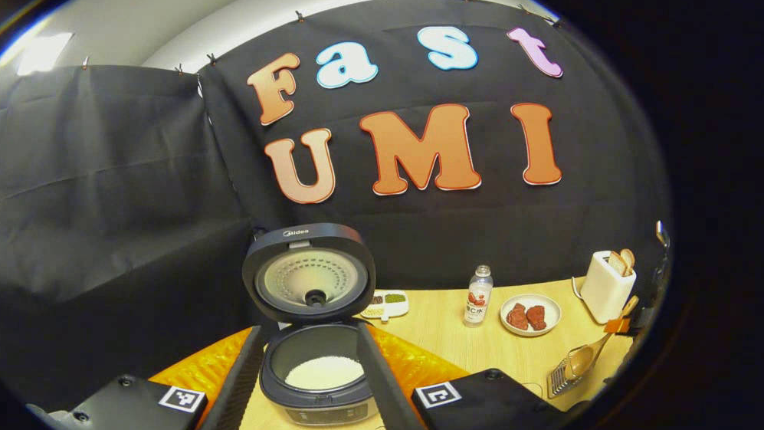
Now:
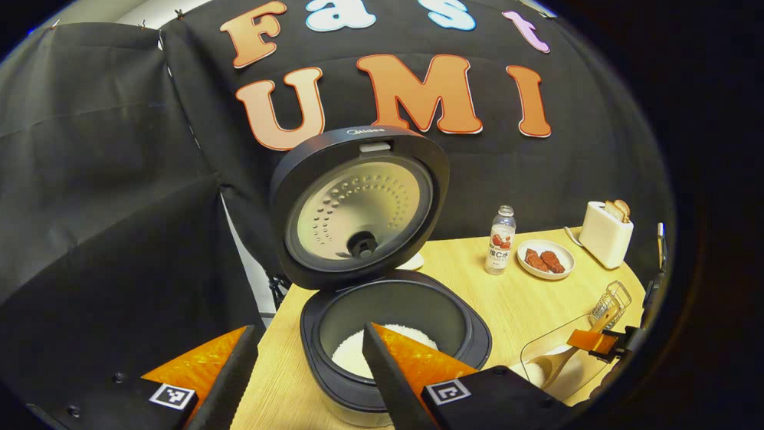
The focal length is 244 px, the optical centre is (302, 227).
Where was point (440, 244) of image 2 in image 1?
[433, 294]
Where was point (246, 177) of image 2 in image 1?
[276, 221]
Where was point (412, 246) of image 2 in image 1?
[360, 302]
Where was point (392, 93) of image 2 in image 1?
[392, 152]
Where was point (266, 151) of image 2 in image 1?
[290, 202]
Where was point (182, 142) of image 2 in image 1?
[222, 189]
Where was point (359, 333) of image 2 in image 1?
[313, 358]
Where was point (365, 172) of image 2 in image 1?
[300, 257]
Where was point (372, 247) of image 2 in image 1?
[323, 301]
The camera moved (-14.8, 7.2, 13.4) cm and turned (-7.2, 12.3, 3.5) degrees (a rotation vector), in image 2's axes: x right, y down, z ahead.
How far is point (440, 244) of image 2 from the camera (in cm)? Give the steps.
Match in image 1: (433, 294)
Lens distortion: too large to triangulate
Depth ≈ 70.6 cm
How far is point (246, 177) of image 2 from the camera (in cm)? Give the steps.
Match in image 1: (276, 221)
Lens distortion: too large to triangulate
Depth ≈ 100.2 cm
